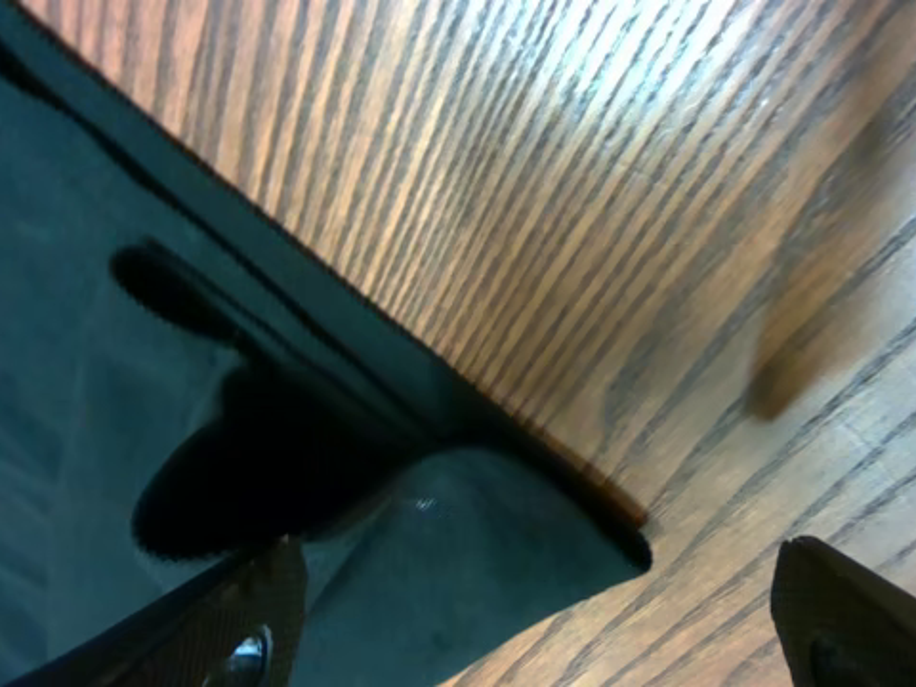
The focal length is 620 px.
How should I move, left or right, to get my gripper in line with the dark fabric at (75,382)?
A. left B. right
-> A
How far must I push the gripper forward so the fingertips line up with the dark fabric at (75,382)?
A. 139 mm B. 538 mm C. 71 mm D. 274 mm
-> C
